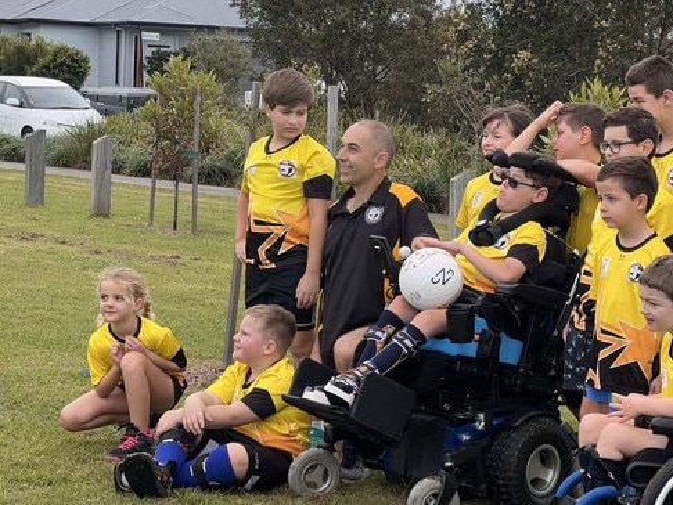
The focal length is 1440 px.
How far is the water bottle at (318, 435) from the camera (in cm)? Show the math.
Edges: (318, 419), (316, 447)
Actual span: about 13.2 cm
Apparent span = sqrt((318 - 316)^2 + (447 - 419)^2) = 28 px
Depth = focal length * actual span / apparent span = 1440 * 13.2 / 28 = 678.9 cm
